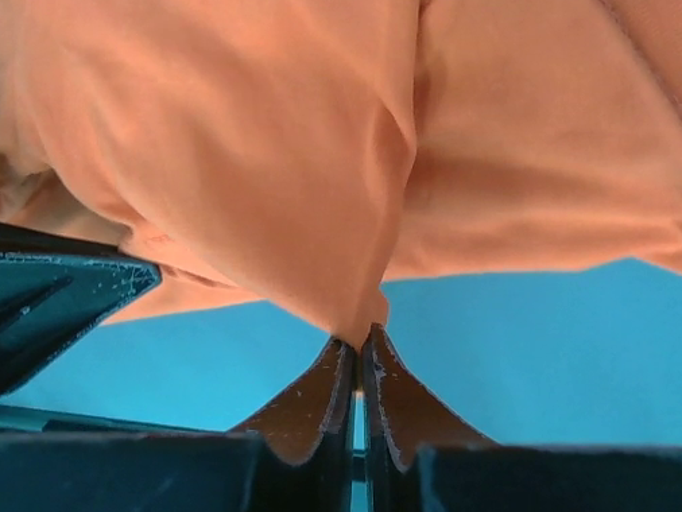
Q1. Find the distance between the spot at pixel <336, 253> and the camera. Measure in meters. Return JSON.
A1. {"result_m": 0.15}

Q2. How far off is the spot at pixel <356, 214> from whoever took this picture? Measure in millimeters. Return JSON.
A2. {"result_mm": 152}

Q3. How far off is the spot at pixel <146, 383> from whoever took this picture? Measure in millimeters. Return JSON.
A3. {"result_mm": 370}

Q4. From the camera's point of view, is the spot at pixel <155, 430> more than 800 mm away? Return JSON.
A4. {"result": false}

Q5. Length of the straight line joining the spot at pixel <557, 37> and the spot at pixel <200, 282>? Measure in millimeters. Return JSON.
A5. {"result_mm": 179}

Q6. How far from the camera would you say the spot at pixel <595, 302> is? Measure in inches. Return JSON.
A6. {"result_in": 7}

